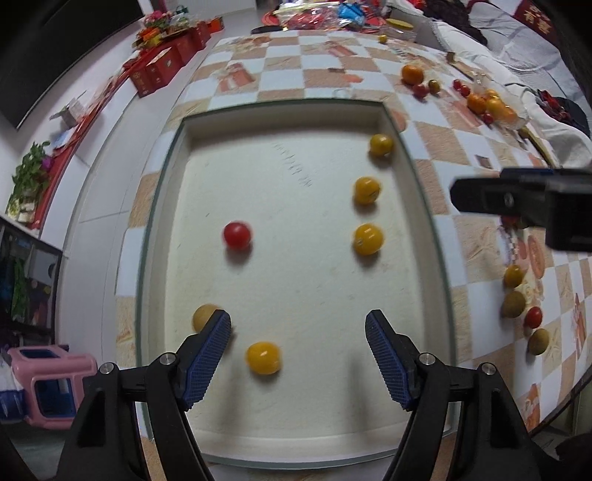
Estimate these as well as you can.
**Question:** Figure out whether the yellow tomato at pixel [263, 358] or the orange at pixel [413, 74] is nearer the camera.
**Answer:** the yellow tomato

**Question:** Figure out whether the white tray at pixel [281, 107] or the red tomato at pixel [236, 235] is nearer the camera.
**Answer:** the red tomato

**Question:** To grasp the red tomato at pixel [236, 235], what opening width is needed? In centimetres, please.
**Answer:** roughly 2.0 centimetres

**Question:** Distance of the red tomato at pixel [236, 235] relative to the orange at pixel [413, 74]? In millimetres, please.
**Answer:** roughly 337 millimetres

